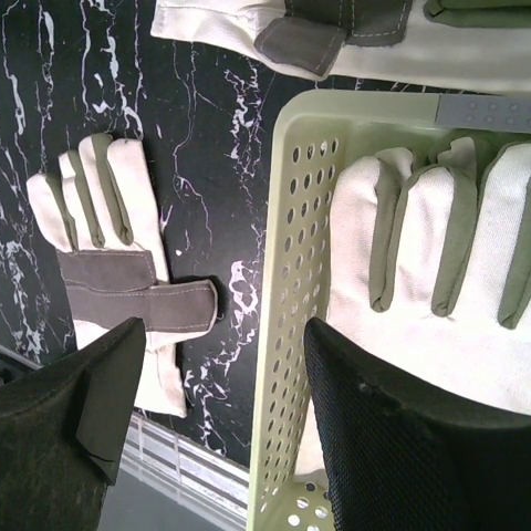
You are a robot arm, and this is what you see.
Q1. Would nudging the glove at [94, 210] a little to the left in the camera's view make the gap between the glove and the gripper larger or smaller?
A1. larger

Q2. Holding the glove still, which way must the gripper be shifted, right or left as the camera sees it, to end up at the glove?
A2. left

